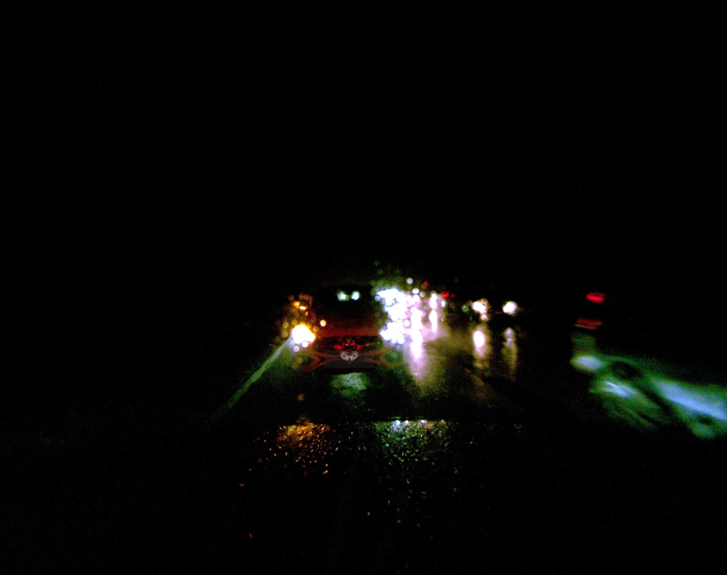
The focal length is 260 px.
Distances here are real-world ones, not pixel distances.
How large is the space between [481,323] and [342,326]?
29.7 feet

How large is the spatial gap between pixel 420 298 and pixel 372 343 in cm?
1744

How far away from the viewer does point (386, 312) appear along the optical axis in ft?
15.1

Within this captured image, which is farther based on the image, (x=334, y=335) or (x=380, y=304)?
(x=380, y=304)

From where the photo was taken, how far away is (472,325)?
36.1ft

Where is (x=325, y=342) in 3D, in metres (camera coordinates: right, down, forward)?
(-0.59, 0.77, 3.78)

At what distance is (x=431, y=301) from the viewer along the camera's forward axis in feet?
67.5

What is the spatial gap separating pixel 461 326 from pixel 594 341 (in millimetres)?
8251

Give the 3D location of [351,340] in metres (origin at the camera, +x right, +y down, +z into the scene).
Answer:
(-0.20, 0.75, 3.81)

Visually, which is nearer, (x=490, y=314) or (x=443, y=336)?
(x=443, y=336)

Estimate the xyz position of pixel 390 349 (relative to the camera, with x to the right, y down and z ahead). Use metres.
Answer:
(0.41, 0.94, 4.09)

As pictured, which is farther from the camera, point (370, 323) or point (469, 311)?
point (469, 311)

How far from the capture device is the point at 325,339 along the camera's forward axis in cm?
385

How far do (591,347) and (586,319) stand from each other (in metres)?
0.33

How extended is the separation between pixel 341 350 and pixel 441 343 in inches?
183

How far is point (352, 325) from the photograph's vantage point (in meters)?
4.26

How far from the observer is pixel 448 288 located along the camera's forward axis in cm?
6665

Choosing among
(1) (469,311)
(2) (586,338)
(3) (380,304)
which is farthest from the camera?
(1) (469,311)

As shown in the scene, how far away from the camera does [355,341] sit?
12.5ft

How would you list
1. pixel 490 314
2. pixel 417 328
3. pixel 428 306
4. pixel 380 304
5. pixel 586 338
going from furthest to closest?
pixel 428 306, pixel 490 314, pixel 417 328, pixel 380 304, pixel 586 338

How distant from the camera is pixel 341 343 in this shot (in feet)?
12.3

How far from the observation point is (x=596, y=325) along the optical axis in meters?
2.70

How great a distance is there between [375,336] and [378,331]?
172 millimetres
